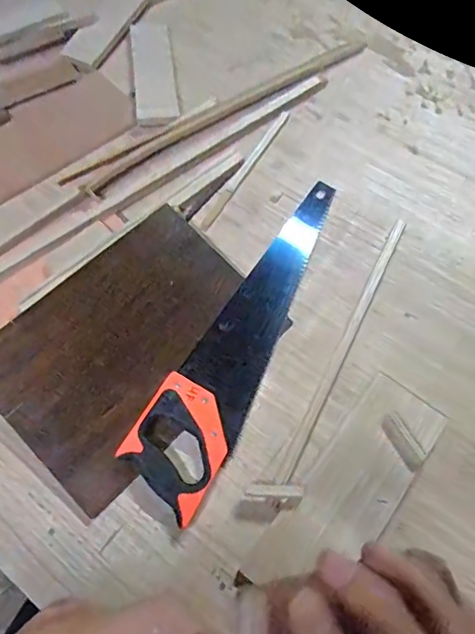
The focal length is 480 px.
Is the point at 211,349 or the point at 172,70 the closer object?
the point at 211,349

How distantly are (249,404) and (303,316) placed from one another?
0.483ft

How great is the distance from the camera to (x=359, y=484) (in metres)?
0.55

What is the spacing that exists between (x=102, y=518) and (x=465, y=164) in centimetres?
76.7

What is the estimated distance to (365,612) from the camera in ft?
0.53

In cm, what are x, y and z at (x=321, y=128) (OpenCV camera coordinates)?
(14.6, -32.5, 83.1)

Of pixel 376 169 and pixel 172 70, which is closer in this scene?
pixel 376 169

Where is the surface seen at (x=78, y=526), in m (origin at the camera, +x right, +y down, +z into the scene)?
(-0.182, 0.240, 0.553)

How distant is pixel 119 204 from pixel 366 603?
672 mm

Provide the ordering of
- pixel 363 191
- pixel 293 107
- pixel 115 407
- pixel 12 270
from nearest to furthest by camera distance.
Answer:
pixel 115 407 < pixel 12 270 < pixel 363 191 < pixel 293 107

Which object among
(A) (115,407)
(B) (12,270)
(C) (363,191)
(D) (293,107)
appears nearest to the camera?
(A) (115,407)

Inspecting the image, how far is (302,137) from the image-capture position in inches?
32.29

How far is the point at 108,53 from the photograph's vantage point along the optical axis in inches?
36.12

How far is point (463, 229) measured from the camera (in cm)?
72.9

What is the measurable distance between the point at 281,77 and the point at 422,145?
0.28m

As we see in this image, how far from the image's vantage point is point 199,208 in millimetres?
746

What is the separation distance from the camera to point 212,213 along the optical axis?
749 mm

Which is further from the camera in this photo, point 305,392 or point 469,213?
point 469,213

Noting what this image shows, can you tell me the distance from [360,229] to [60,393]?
482mm

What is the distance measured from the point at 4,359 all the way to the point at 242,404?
306mm

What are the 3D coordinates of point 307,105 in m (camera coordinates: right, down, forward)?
(0.124, -0.374, 0.854)

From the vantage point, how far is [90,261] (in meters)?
0.67

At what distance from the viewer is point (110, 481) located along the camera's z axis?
56.8 cm
